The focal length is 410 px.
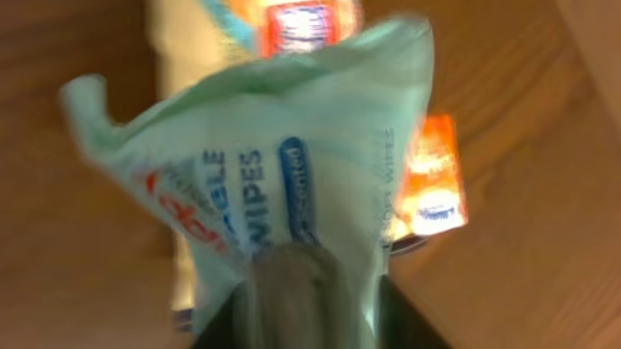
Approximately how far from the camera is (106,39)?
20.4 centimetres

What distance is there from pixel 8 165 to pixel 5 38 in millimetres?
60

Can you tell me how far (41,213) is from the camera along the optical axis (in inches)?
7.42

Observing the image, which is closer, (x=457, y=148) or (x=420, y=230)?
(x=420, y=230)

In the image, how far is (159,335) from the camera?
20.6 centimetres

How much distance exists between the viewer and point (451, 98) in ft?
0.97

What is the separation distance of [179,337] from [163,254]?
0.04 m

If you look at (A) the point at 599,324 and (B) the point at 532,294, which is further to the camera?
(A) the point at 599,324

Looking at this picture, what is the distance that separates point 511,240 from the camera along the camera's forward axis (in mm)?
312

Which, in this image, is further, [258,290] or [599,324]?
[599,324]

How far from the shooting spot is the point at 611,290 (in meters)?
0.36

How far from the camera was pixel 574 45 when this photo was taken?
1.174ft

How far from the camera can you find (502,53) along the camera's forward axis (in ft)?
1.05

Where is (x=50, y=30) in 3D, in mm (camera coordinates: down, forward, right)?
(-70, 194, -127)

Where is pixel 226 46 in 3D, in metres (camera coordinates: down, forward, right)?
(-0.064, 0.203, -0.042)

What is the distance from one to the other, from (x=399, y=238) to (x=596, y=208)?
0.22 m

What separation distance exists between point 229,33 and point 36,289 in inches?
6.00
